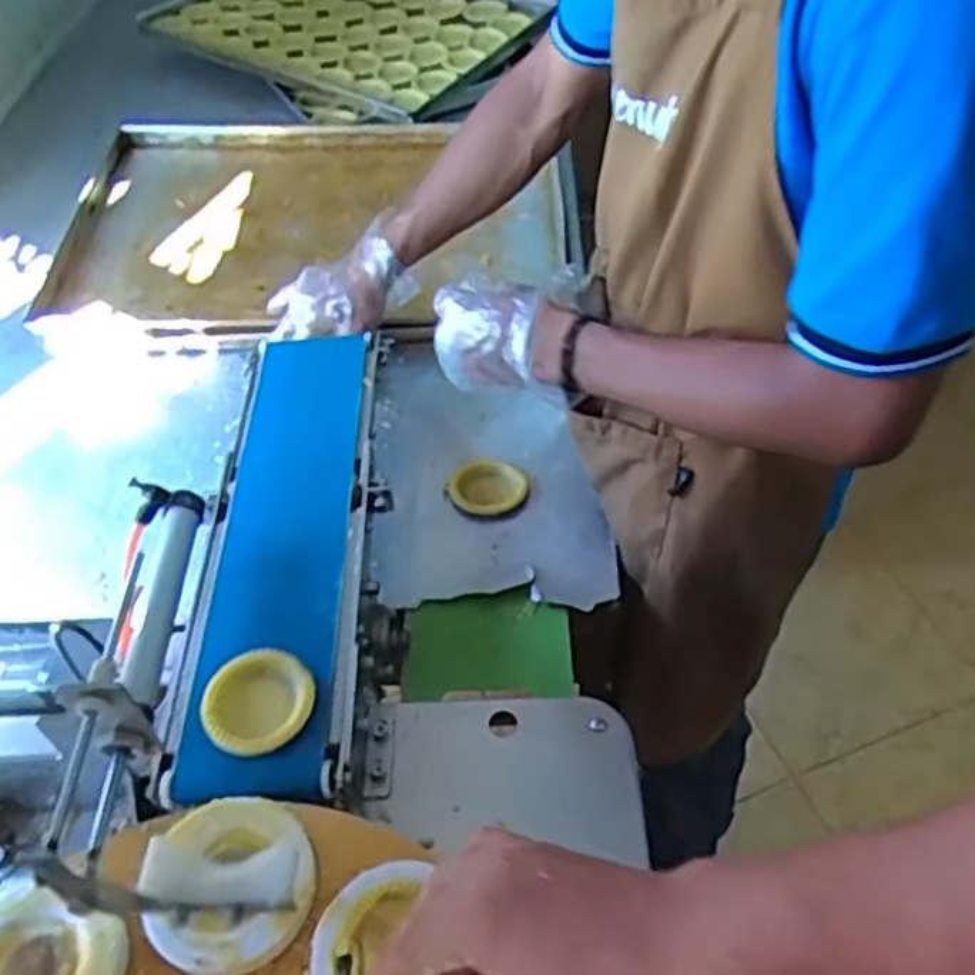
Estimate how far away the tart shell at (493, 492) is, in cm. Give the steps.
Edge pixels: (446, 488), (530, 488)
True span ≈ 8.1 cm
Apparent span = 530 - 446 = 84 px
Focal length ≈ 910 px
Distance = focal length · true span / apparent span = 910 · 8.1 / 84 = 87.8 cm
